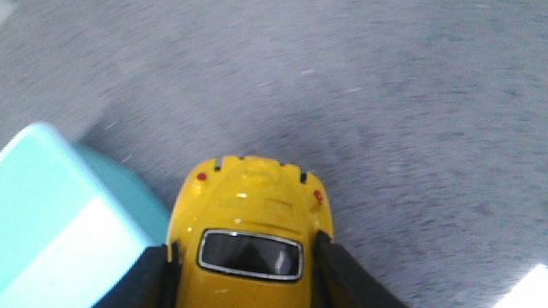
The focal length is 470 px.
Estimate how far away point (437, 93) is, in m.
0.322
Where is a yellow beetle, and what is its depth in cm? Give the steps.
Position in the image: (248, 215)
Opposite edges: (179, 284), (310, 301)
Span in the image = √((310 − 179)² + (301 − 284)²) = 132 px
Real span ≈ 3.2 cm
Depth = focal length × real span ÷ span in the image = 470 × 3.2 ÷ 132 = 11.4 cm
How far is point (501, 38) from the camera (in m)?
0.316
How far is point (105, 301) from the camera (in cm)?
8.9
